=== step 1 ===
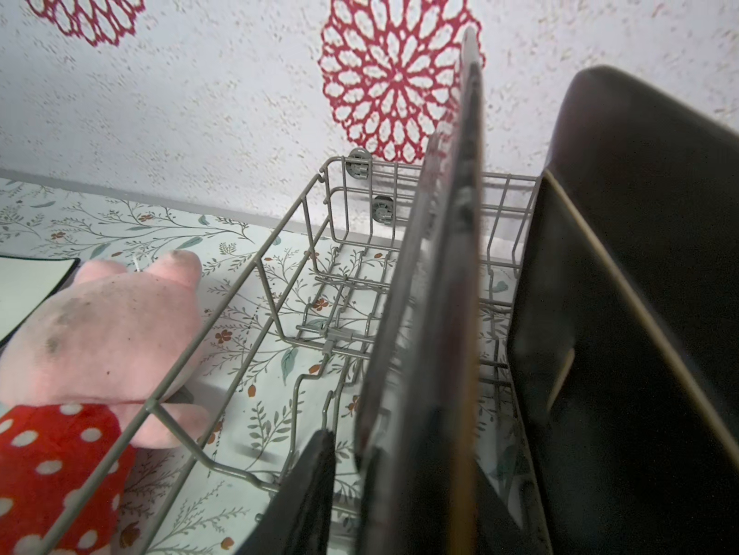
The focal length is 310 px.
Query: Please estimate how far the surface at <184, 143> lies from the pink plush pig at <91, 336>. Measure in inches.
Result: 12.7 inches.
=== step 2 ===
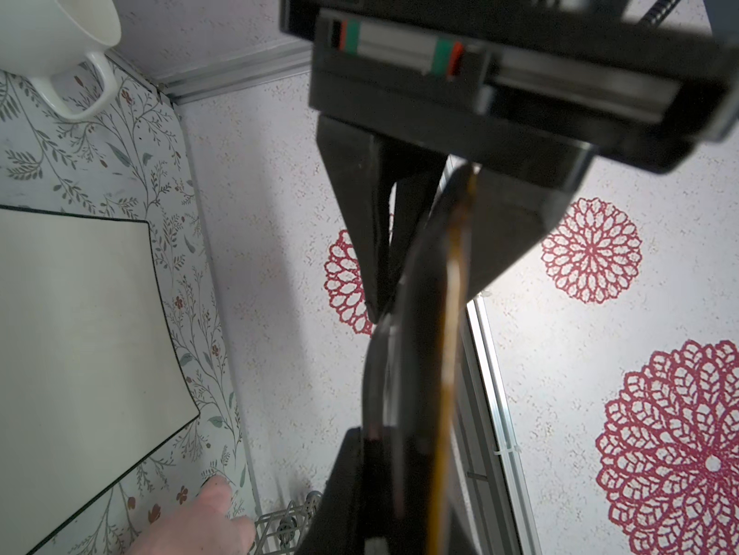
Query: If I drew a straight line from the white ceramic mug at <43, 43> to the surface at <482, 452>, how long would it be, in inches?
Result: 23.4 inches.
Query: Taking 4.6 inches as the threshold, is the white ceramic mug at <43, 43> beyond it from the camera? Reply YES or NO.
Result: YES.
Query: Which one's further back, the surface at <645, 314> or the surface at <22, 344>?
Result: The surface at <645, 314>.
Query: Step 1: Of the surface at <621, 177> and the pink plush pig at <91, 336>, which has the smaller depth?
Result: The surface at <621, 177>.
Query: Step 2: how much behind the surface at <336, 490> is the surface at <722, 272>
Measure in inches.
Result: 16.7 inches.
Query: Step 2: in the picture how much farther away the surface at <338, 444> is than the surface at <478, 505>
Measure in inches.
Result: 4.9 inches.
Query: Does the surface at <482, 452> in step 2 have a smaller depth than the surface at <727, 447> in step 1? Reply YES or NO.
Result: NO.
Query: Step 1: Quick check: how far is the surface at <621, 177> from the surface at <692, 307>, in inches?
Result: 1.7 inches.
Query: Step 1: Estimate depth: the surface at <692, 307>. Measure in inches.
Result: 2.7 inches.
